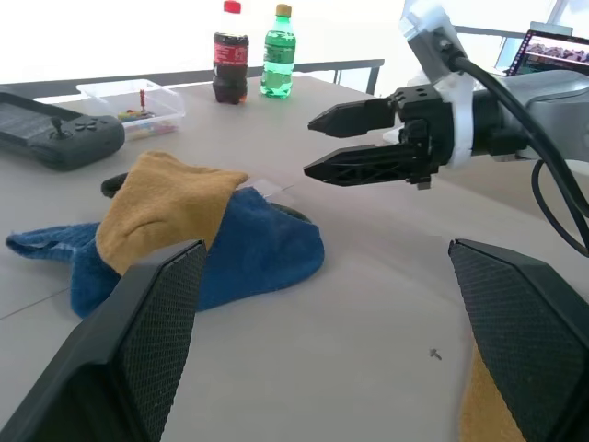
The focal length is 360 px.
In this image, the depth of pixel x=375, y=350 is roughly 232 millimetres.
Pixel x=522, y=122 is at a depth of 212 millimetres.
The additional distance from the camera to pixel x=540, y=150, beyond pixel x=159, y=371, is 143 millimetres.
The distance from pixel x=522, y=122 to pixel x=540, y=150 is 20 millimetres.
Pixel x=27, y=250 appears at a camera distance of 247 millimetres.
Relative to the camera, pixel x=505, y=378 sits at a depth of 78 millimetres.
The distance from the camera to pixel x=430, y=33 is 223 millimetres.
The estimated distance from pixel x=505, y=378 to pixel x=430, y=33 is 213 millimetres.
